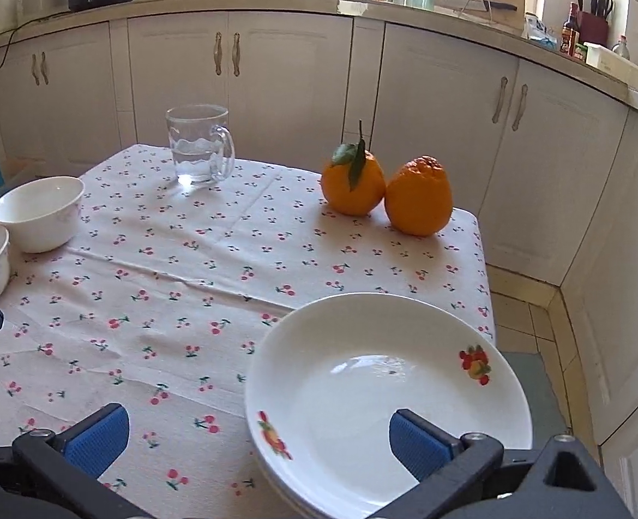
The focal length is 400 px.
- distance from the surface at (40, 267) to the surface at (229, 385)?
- 24.5 centimetres.
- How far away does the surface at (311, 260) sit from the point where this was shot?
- 40.3 centimetres.
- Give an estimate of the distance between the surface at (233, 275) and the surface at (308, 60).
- 93.3 centimetres.
